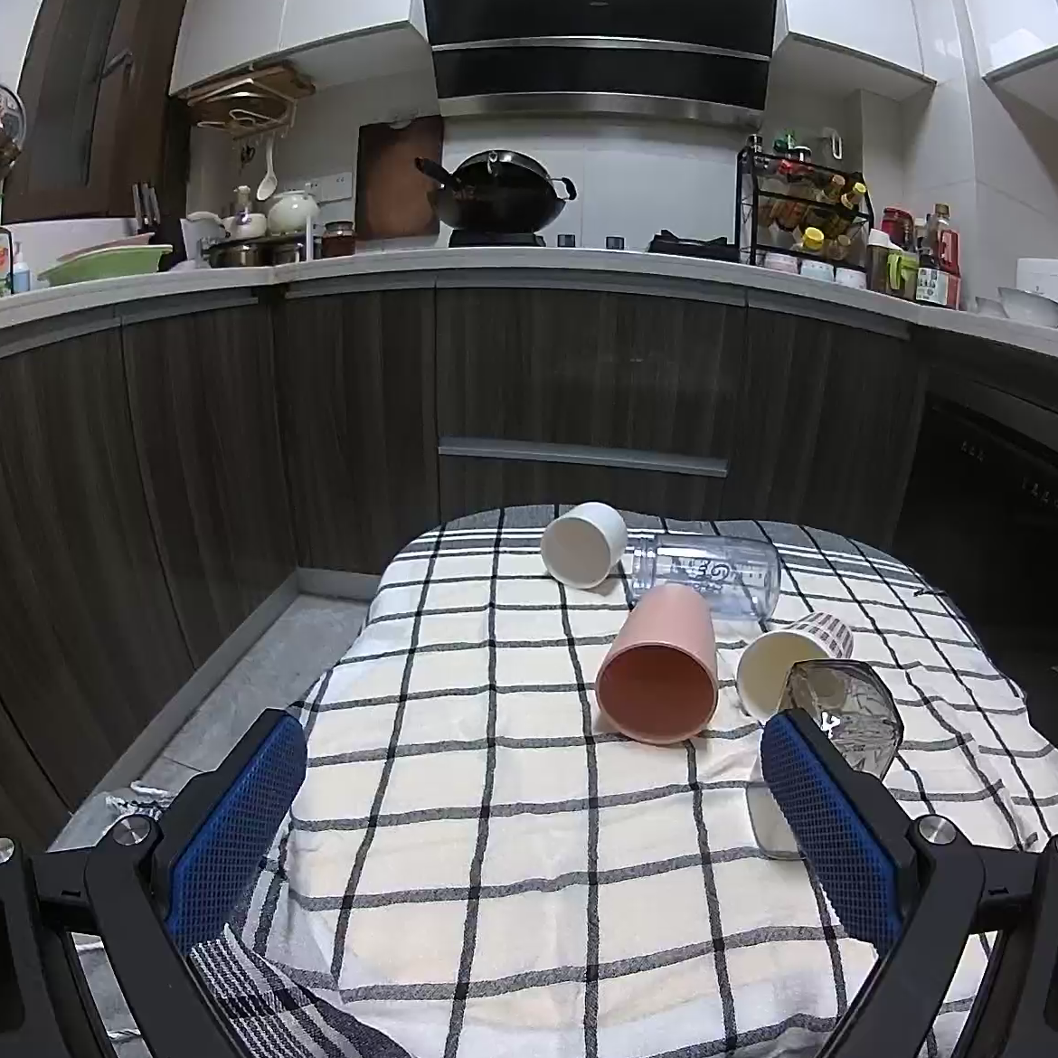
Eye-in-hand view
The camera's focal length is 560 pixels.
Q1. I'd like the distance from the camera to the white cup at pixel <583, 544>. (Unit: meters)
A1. The camera is 0.490 meters from the white cup at pixel <583, 544>.

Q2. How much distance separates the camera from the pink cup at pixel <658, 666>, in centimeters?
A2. Around 34.5 centimeters.

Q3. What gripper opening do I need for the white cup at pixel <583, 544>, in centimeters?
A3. Around 8.5 centimeters across.

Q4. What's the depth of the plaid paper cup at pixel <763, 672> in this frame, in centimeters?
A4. 34.1 centimeters or so.

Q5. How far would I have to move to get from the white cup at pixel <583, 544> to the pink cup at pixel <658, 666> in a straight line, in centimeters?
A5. They're about 17.0 centimeters apart.

